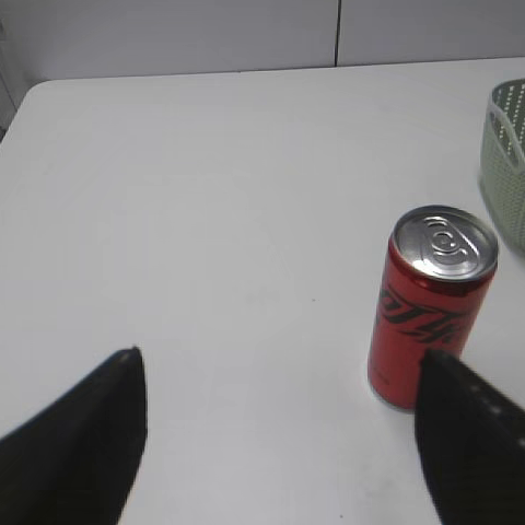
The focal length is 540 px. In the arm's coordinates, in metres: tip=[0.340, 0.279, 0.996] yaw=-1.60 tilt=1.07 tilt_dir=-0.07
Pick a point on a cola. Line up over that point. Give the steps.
Cola: at (428, 308)
Going straight down, the gripper lands: below the image
Offset right in the image ≈ 0.089 m
Offset up in the image ≈ 0.105 m
Image right, in the arm's axes = (cos(yaw), sin(yaw)) = (cos(-1.60), sin(-1.60)) = (-0.029, -1.000)
Image up, in the arm's axes = (-sin(yaw), cos(yaw)) = (1.000, -0.029)
Move = offset right · image right + offset up · image up = 0.089 · (-0.029, -1.000) + 0.105 · (1.000, -0.029) = (0.102, -0.092) m
Target = tip + move = (0.340, 0.279) + (0.102, -0.092) = (0.442, 0.187) m
Length of the move = √(0.102² + (-0.092)²) = 0.137 m
Lined up before the move (within 0.02 m)? 0.137 ≥ 0.02, so no
